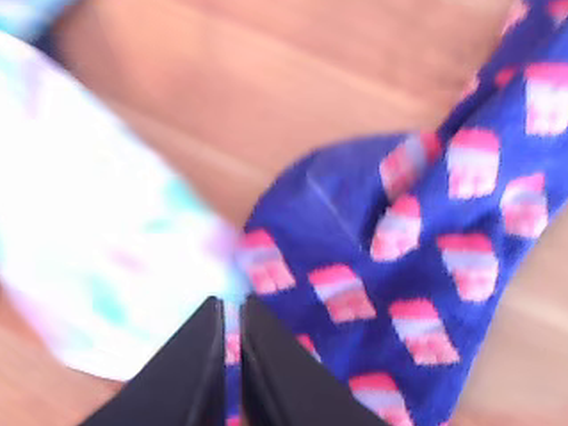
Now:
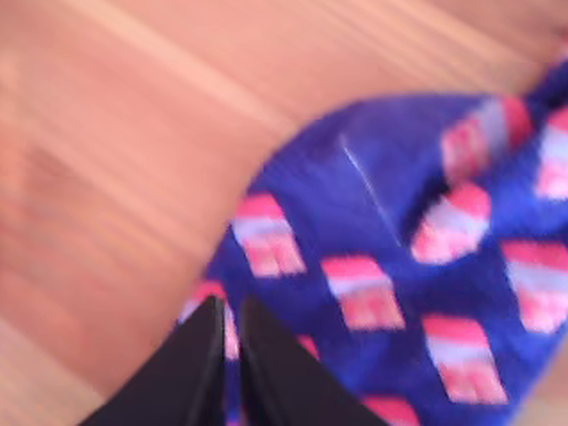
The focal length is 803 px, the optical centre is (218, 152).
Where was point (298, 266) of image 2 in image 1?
[289, 281]
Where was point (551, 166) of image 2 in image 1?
[455, 173]
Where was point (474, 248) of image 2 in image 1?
[415, 244]
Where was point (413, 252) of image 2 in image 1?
[372, 254]
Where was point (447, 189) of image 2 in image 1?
[389, 203]
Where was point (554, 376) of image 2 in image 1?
[496, 341]
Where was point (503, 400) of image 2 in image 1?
[456, 358]
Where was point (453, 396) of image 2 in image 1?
[418, 361]
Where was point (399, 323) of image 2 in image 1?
[372, 313]
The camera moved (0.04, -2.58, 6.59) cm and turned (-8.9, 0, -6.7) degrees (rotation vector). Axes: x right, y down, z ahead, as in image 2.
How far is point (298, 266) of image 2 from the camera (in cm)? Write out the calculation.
In image 1: (289, 281)
Lens distortion: small
Corrected for the turn = (289, 281) rotated by (8.9, 0, 6.7) degrees = (280, 163)
Parallax in y = 163 - 266 = -103 px
Pixels from centre = 163 - 152 = 11 px
Depth = (focal length * move down - pixels from centre * move ahead) / parallax = (803 * (-2.58) - 11 * 6.59) / (-103) = (-2071.74 - 72.49) / (-103) = -2144.23 / (-103) = 20.8 cm
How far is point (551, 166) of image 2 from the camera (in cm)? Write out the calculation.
In image 1: (455, 173)
Lens distortion: small
Corrected for the turn = (455, 173) rotated by (8.9, 0, 6.7) degrees = (459, 76)
Parallax in x = 459 - 551 = -92 px
Pixels from centre = 459 - 218 = 241 px
Depth = (focal length * move right - pixels from centre * move ahead) / parallax = (803 * 0.04 - 241 * 6.59) / (-92) = (32.12 - 1588.19) / (-92) = -1556.07 / (-92) = 16.9 cm
